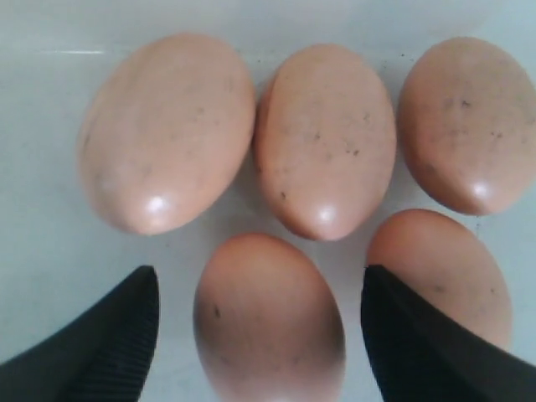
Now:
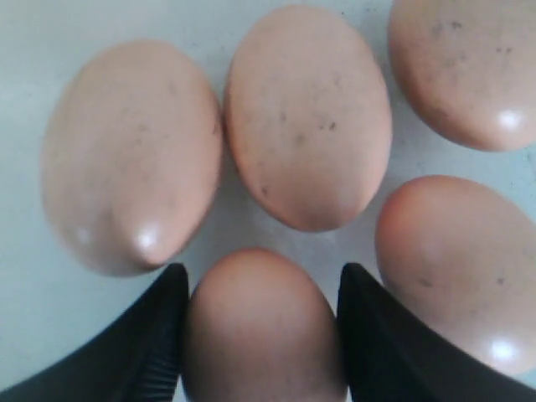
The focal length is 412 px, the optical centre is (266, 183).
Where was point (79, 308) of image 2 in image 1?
[55, 258]
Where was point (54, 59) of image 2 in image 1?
[100, 27]
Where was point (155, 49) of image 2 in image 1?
[217, 57]
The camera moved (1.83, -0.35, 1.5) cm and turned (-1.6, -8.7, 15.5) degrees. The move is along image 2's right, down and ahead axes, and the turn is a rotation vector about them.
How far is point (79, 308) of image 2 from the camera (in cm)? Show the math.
Same point in image 1: (55, 258)
Lens distortion: small
Corrected for the turn = (55, 258) rotated by (1.6, 8.7, -15.5) degrees = (153, 284)
Disparity in x = 153 - 79 = 74 px
Pixels from centre = 153 - 266 = -113 px
Depth = (focal length * move right - pixels from centre * move ahead) / disparity = (412 * 1.83 - (-113) * 1.5) / 74 = (753.96 - (-169.5)) / 74 = 923.46 / 74 = 12.5 cm
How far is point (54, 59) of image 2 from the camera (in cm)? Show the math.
Same point in image 1: (100, 27)
Lens distortion: small
Corrected for the turn = (100, 27) rotated by (1.6, 8.7, -15.5) degrees = (132, 63)
Disparity in x = 132 - 54 = 78 px
Pixels from centre = 132 - 266 = -134 px
Depth = (focal length * move right - pixels from centre * move ahead) / disparity = (412 * 1.83 - (-134) * 1.5) / 78 = (753.96 - (-201)) / 78 = 954.96 / 78 = 12.2 cm
